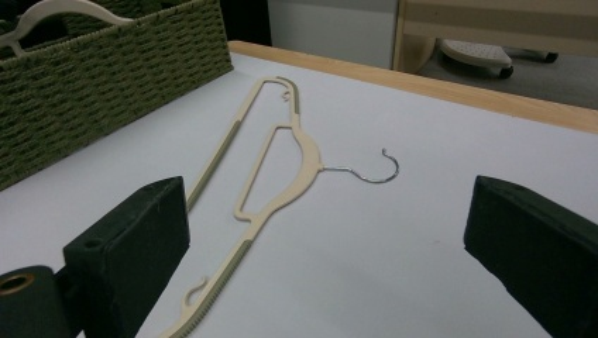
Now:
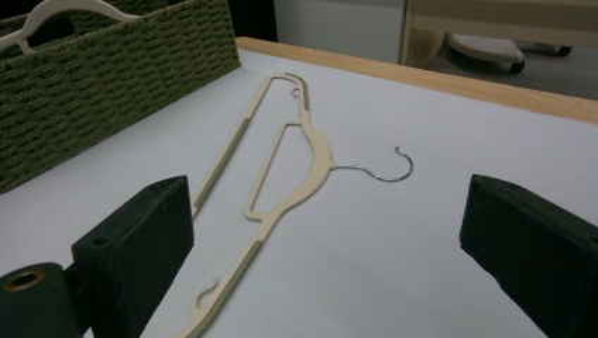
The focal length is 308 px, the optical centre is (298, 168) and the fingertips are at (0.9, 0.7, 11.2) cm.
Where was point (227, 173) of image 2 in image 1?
[218, 175]
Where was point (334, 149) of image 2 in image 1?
[323, 152]
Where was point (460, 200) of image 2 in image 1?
[451, 202]
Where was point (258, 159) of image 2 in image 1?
[249, 161]
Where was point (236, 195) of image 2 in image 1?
[226, 195]
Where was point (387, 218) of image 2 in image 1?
[373, 219]
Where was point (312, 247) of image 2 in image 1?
[300, 246]
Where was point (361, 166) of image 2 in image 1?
[348, 168]
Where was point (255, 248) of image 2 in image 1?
[244, 247]
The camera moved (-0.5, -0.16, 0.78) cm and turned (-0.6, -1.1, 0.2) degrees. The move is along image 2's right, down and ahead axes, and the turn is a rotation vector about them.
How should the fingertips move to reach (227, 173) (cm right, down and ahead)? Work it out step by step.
Match in image 1: (218, 175)
Lens distortion: small
Corrected for the turn = (218, 175) rotated by (0.6, 1.1, -0.2) degrees = (224, 172)
Parallax in x = 224 - 227 = -3 px, too small to triangulate
Estimated depth ≈ 32.5 cm
Right of the camera = (x - centre x) × depth / focal length = (227 - 298) × 32.5 / 308 = -7.5 cm
Down from the camera = (y - centre y) × depth / focal length = (173 - 168) × 32.5 / 308 = 0.5 cm
Offset = (right, down, depth) - fingertips = (-7.5, 0.5, 32.5) - (0.9, 0.7, 11.2) = (-8.4, -0.2, 21.3) cm
If I closed now, would that point be between the fingertips? no
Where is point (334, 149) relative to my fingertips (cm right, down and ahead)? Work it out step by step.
Match in image 1: (323, 152)
Lens distortion: small
Corrected for the turn = (323, 152) rotated by (0.6, 1.1, -0.2) degrees = (329, 149)
Parallax in x = 329 - 334 = -5 px, too small to triangulate
Estimated depth ≈ 33.6 cm
Right of the camera = (x - centre x) × depth / focal length = (334 - 298) × 33.6 / 308 = 3.9 cm
Down from the camera = (y - centre y) × depth / focal length = (149 - 168) × 33.6 / 308 = -2.1 cm
Offset = (right, down, depth) - fingertips = (3.9, -2.1, 33.6) - (0.9, 0.7, 11.2) = (3.0, -2.8, 22.4) cm
If I closed now, would that point be between the fingertips? no
